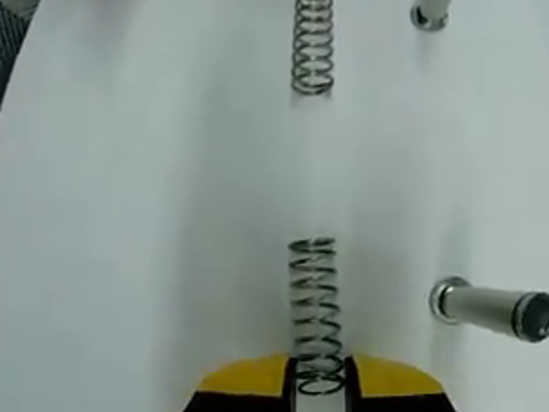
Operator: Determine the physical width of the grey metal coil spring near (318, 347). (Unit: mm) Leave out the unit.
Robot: 15
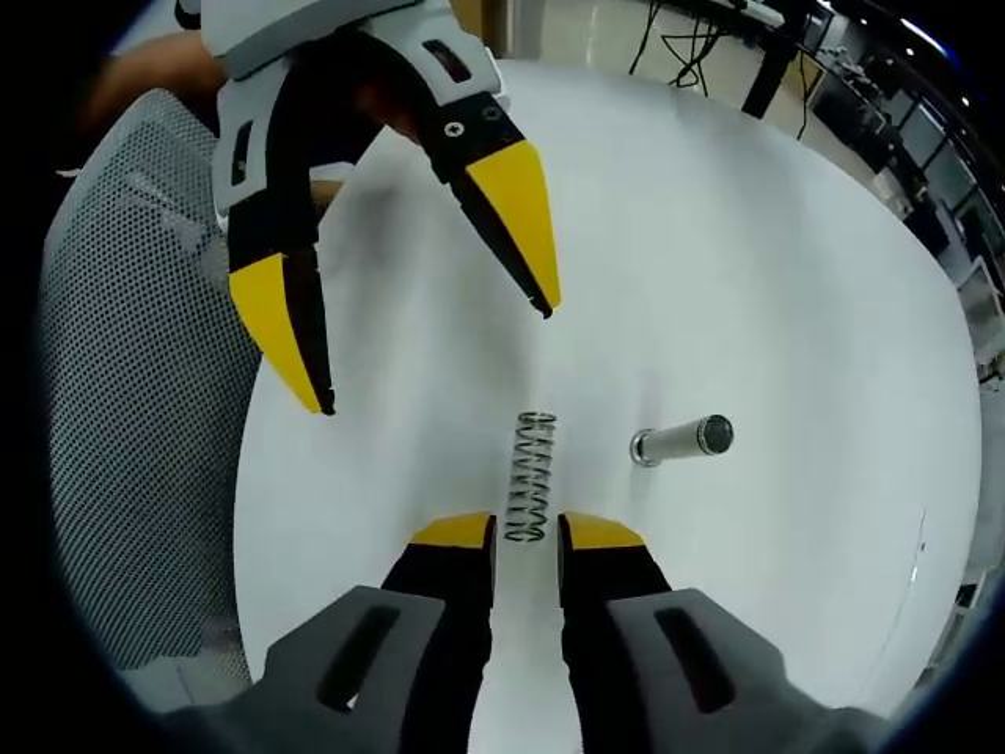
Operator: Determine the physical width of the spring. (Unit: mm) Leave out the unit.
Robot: 15
